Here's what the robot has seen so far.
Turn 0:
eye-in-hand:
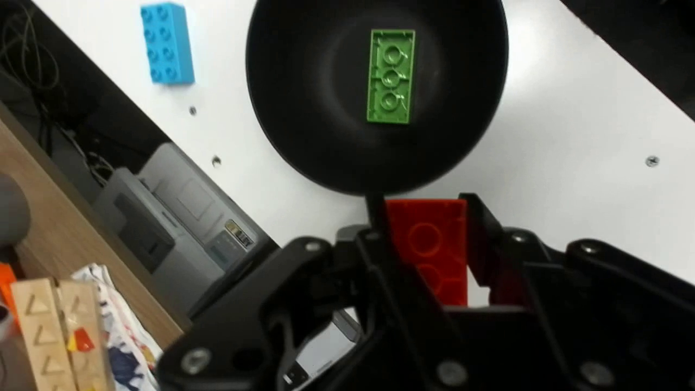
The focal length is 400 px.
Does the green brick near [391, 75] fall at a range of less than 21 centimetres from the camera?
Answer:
No.
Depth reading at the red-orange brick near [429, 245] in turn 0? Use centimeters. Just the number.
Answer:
16.2
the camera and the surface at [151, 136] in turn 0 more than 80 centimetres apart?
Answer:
Yes.
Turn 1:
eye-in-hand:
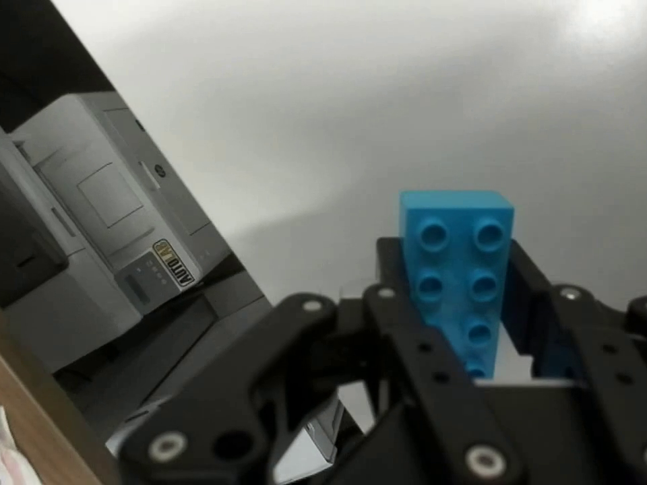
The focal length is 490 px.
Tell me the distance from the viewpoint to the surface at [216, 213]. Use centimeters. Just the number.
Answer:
20.6
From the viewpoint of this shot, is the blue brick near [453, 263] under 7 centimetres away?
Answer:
No.
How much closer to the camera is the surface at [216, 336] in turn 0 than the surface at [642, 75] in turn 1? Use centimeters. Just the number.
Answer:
7.4
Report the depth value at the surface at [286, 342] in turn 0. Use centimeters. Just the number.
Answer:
10.5
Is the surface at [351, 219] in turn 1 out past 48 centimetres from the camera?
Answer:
No.
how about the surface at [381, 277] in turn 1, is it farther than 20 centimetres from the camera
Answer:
No.
